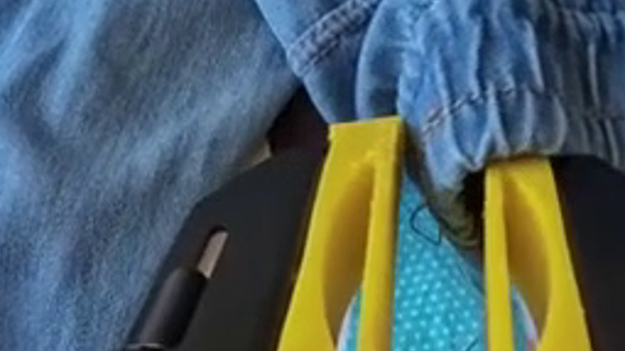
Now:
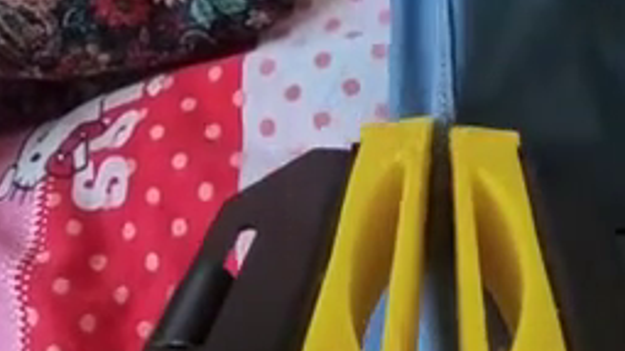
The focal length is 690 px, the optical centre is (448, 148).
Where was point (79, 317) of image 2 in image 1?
out of view
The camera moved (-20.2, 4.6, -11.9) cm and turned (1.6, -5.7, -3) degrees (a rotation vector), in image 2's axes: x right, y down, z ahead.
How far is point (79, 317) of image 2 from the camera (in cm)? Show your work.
In image 1: out of view, so can't triangulate
Depth by eye ≈ 27.2 cm
